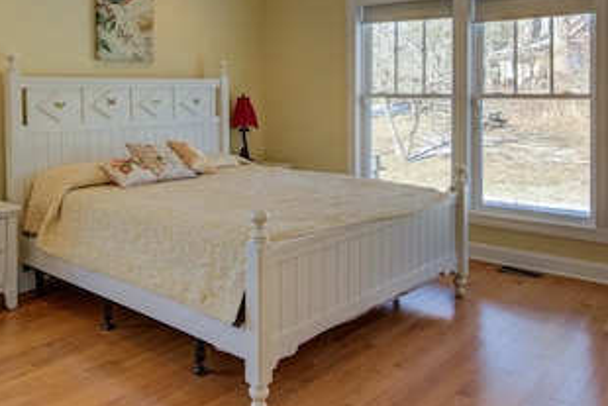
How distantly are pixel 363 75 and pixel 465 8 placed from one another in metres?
1.01

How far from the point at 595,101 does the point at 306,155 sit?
2.37 metres

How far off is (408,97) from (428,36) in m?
0.49

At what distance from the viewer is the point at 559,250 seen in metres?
4.81

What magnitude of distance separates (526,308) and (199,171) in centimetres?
227

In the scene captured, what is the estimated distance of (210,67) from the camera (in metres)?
5.56

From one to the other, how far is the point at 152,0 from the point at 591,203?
11.4 ft

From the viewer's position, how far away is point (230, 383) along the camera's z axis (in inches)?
115

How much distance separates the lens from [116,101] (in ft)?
15.2

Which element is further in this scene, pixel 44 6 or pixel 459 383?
pixel 44 6

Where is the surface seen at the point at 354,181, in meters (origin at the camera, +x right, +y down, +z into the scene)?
(0.31, -0.14, 4.30)

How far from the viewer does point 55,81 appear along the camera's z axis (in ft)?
13.8

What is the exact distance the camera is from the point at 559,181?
4844 mm

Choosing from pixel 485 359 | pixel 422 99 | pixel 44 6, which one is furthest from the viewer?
pixel 422 99

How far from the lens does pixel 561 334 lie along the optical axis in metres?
3.64

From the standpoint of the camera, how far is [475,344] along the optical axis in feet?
11.4

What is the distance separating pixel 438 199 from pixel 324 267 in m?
1.22

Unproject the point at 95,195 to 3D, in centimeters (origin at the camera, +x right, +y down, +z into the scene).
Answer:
(-122, -5, 372)

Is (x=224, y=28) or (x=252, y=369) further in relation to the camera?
(x=224, y=28)

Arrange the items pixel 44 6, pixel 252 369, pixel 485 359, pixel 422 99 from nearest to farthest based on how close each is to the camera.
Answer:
pixel 252 369
pixel 485 359
pixel 44 6
pixel 422 99

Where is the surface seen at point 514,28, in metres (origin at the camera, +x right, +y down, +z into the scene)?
(1.49, -1.25, 4.90)

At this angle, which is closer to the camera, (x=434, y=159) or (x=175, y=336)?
(x=175, y=336)

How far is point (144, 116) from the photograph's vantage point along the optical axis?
4.84m
